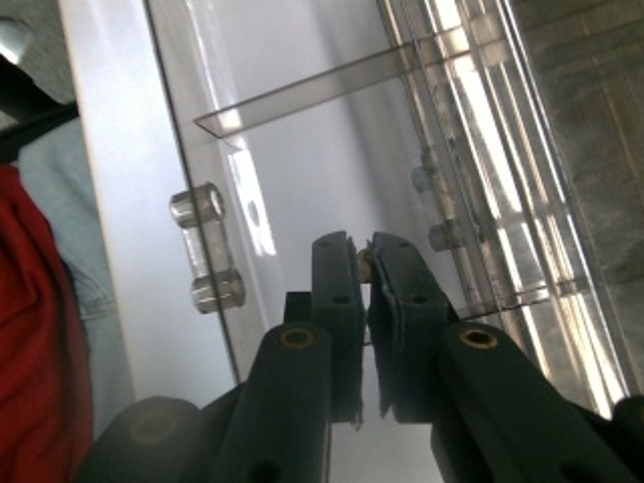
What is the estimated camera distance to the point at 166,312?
0.212 m

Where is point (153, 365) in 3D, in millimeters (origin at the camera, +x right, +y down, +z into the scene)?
(-81, 60, 212)

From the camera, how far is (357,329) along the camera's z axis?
7.8cm

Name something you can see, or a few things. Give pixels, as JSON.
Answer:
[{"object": "clear handle", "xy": [208, 264]}]

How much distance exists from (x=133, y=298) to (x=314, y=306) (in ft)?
0.542

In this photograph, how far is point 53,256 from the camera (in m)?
0.328

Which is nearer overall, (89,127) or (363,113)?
(363,113)

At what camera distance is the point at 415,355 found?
0.078 metres

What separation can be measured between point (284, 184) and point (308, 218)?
20 mm

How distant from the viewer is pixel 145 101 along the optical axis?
0.219 m

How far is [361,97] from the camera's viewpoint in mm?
203

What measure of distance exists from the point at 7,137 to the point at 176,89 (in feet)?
1.145

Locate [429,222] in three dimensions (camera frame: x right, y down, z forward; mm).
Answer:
(48, -8, 194)

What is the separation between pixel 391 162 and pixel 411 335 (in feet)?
0.436

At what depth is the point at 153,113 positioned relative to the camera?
0.715ft

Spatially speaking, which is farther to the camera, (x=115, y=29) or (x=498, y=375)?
(x=115, y=29)

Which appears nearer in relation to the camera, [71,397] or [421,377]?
[421,377]

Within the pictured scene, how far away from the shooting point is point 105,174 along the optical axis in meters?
0.221
